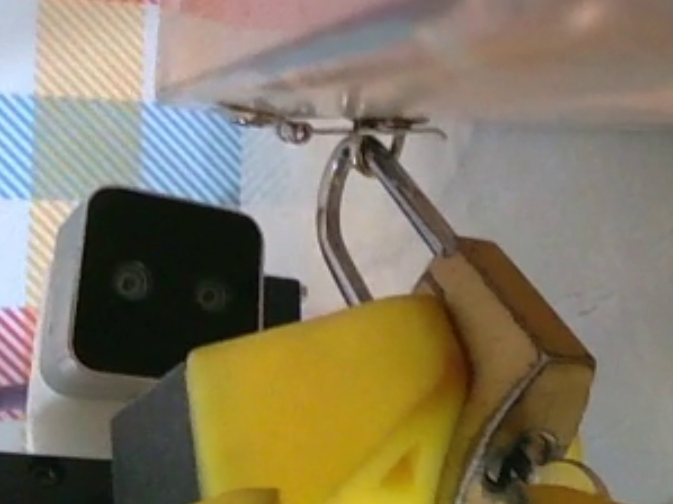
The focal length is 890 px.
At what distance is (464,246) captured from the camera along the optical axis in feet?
0.371

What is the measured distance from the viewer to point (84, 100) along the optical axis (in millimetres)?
754

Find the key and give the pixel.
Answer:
(579, 478)

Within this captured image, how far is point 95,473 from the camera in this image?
16.0 centimetres

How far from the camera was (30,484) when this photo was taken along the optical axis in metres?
0.154

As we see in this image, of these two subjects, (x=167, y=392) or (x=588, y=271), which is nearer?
(x=167, y=392)

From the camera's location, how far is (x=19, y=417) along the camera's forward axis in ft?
2.378

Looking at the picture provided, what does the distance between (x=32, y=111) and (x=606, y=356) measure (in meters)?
0.649

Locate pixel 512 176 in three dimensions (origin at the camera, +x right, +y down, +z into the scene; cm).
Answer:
(4.7, -2.0, 23.6)

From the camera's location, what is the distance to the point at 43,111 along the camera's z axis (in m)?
0.745

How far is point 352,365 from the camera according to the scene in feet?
0.363

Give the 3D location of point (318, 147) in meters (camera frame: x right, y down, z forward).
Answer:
(-0.009, -0.053, 0.447)

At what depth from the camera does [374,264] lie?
35.4 cm

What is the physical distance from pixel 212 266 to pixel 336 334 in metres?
0.088

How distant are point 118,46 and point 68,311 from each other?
2.068 feet
